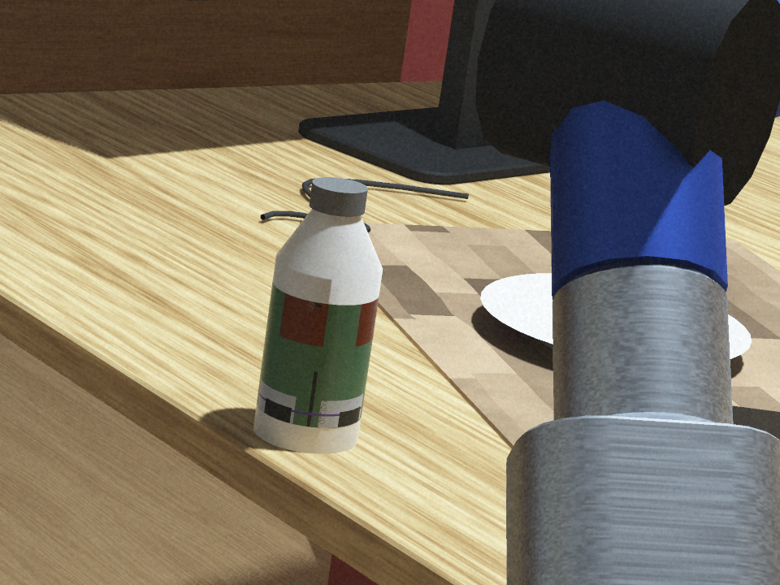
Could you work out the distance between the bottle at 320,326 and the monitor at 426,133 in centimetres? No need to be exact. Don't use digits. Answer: Seventy-five centimetres.
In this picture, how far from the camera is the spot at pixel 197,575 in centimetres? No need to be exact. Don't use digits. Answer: Three hundred thirty-three centimetres.
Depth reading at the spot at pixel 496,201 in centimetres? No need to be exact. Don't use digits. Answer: One hundred eighty-five centimetres.
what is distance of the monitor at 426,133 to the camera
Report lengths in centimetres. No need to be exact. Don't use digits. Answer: One hundred ninety-nine centimetres.
